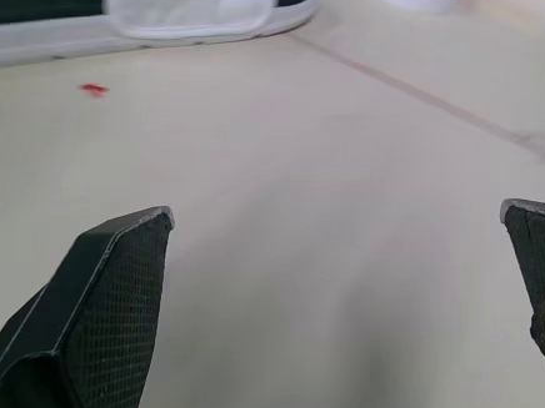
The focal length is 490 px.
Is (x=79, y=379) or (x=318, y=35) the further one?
(x=318, y=35)

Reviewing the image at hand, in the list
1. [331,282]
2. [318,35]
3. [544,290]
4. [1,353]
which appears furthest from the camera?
[318,35]

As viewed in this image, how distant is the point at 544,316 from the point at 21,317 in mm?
82

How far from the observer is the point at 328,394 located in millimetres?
151

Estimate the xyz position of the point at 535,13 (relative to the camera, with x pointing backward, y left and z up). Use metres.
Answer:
(-0.412, -0.229, 0.167)

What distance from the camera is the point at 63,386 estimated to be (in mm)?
60

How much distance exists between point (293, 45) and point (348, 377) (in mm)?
221

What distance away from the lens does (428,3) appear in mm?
397

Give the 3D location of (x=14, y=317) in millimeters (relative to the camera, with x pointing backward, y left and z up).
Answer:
(-65, 34, -15)

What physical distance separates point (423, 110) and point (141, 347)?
240 millimetres

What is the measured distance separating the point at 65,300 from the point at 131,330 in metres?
0.017

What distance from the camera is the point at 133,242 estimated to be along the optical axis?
0.266 ft

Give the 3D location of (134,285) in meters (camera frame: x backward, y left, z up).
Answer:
(-0.081, 0.023, -0.013)

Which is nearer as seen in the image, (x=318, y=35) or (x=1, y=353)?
(x=1, y=353)

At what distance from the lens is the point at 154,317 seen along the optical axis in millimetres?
93

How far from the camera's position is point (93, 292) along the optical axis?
0.066 m

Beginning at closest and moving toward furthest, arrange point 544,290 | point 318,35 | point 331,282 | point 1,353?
point 1,353 < point 544,290 < point 331,282 < point 318,35

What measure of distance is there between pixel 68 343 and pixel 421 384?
128 mm

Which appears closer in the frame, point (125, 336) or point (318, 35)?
point (125, 336)

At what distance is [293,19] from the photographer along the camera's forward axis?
0.315 m

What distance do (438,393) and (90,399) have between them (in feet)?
0.405

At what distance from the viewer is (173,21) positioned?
0.275 meters

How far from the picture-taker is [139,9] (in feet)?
0.866
